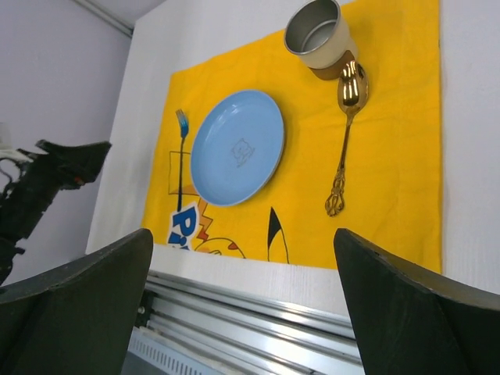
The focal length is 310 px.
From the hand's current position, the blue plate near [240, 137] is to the left.
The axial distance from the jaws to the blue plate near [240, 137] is thirty-three centimetres.
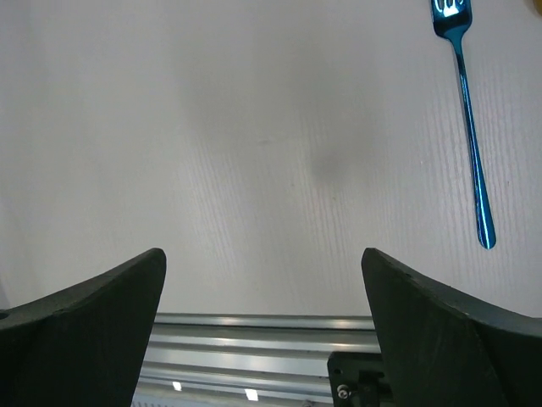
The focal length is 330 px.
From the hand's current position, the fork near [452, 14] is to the right.
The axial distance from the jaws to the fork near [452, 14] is seventeen centimetres.
